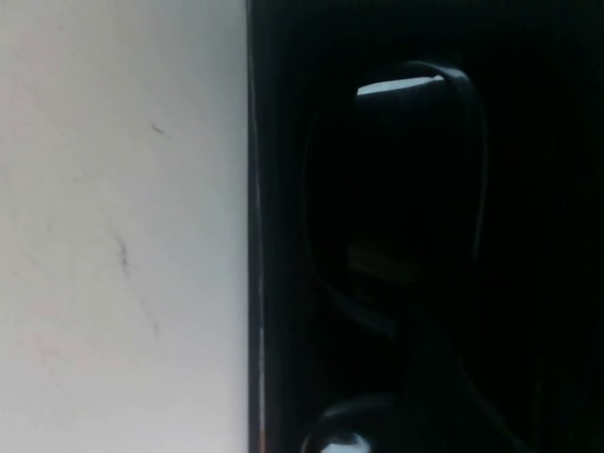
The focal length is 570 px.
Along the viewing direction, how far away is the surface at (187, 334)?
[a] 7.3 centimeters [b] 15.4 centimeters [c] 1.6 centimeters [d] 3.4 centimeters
b
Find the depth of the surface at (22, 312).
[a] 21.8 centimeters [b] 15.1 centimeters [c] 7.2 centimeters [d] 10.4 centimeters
b
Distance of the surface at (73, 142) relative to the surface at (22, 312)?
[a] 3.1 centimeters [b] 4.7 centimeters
b
